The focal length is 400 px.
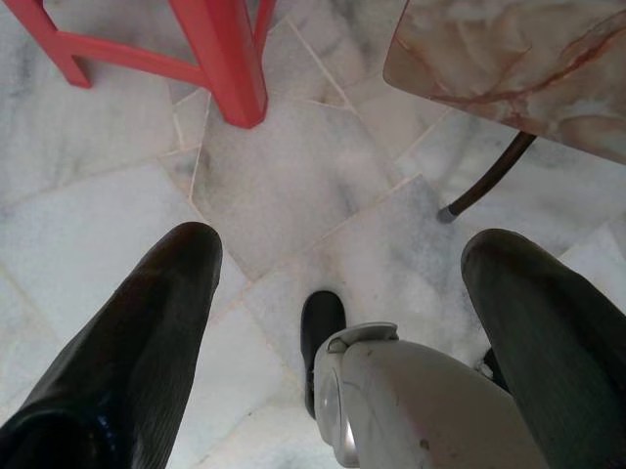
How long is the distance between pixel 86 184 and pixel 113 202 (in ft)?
0.18

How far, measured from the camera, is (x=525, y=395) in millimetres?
79

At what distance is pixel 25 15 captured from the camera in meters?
0.49

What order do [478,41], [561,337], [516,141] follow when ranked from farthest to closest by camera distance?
1. [516,141]
2. [478,41]
3. [561,337]

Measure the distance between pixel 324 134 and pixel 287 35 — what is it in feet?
0.61

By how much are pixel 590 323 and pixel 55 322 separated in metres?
0.73

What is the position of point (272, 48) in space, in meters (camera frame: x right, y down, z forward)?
(-0.072, -0.317, 0.678)

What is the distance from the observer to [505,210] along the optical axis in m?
0.67

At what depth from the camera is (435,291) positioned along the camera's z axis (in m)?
0.65

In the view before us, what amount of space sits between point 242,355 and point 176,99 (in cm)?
43.2

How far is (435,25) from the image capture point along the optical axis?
1.042 ft

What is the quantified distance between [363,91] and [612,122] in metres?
0.39

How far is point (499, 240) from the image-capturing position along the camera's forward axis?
0.09m

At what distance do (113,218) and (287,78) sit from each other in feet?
1.21

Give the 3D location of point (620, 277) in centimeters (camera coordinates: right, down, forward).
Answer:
(52.7, 7.8, 67.1)

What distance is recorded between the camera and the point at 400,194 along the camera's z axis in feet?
2.17

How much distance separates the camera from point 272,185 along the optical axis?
651 millimetres

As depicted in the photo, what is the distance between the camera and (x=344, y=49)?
683 millimetres

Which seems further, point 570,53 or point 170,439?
point 570,53

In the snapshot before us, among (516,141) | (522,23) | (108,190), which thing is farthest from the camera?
(108,190)

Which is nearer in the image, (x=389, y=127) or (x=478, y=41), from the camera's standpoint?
(x=478, y=41)

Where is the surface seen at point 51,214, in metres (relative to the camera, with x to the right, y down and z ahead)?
(-0.423, -0.029, 0.632)

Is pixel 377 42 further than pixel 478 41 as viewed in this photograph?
Yes
